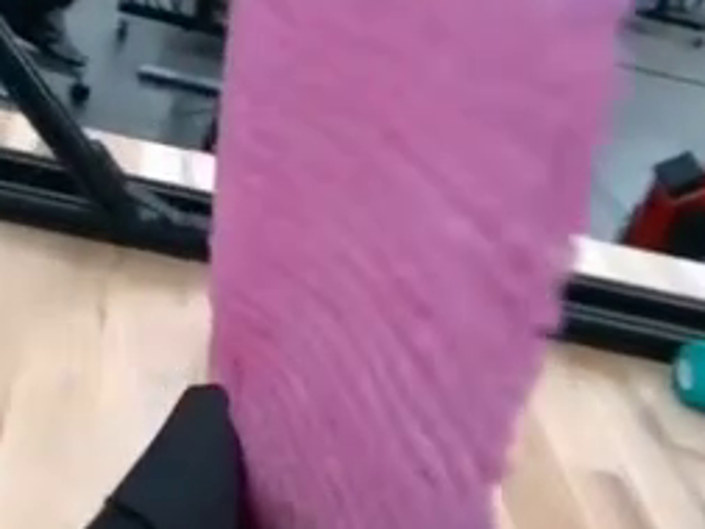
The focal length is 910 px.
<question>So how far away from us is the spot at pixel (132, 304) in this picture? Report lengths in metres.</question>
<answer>~0.544 m</answer>
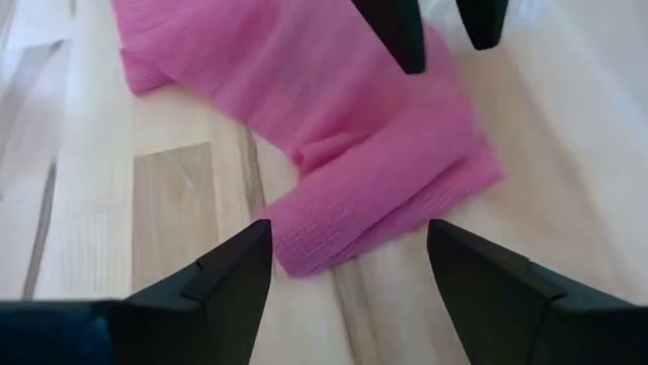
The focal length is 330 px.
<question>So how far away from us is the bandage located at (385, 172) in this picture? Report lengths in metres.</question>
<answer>~0.139 m</answer>
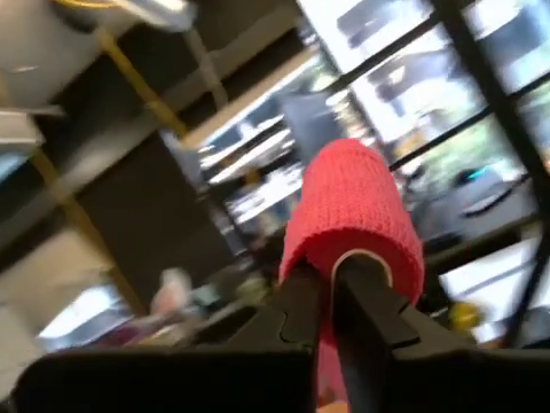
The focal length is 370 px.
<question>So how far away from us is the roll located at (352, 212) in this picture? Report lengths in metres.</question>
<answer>~0.103 m</answer>
